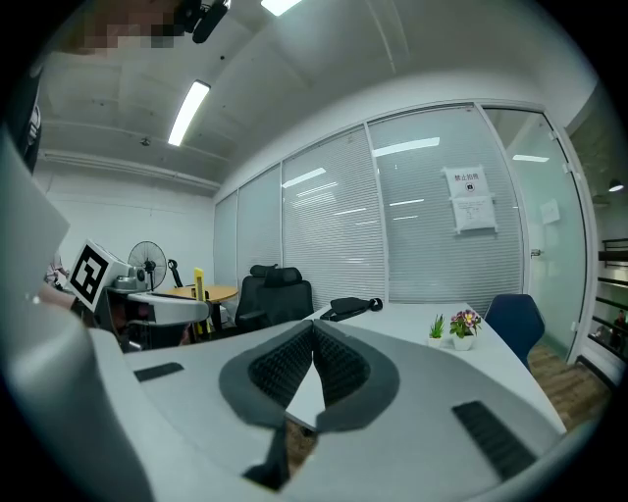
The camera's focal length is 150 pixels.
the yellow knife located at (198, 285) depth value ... 0.6ft
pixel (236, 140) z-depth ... 8.1ft
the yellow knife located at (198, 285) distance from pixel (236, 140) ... 11.7ft
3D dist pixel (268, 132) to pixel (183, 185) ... 7.4ft
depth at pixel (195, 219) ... 8.8ft
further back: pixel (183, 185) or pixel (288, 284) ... pixel (183, 185)
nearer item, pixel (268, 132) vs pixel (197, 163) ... pixel (268, 132)
